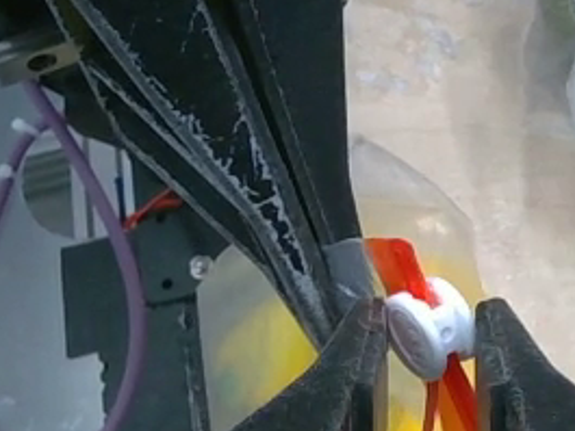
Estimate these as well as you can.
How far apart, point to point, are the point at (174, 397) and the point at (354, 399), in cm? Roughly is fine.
It's about 38 cm.

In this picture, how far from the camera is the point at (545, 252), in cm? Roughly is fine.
Approximately 44 cm.

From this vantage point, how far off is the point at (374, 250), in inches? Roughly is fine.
About 6 in from the camera.

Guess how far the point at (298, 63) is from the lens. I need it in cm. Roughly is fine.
Roughly 14 cm from the viewpoint.

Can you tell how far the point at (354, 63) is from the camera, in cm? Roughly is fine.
52 cm, roughly.

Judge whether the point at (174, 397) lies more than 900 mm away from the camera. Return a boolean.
False

